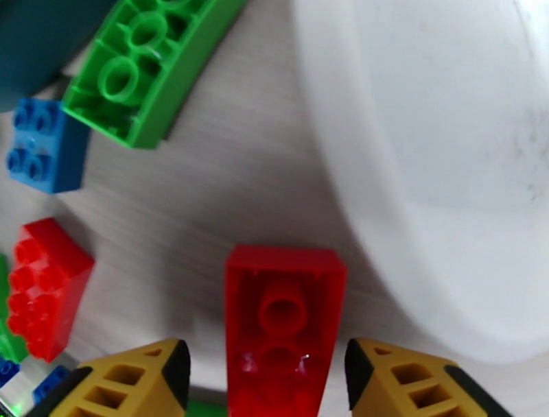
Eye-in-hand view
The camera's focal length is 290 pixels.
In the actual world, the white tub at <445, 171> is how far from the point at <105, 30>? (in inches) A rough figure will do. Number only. 5
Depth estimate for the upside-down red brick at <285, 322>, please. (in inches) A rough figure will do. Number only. 3
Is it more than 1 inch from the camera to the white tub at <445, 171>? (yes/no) yes
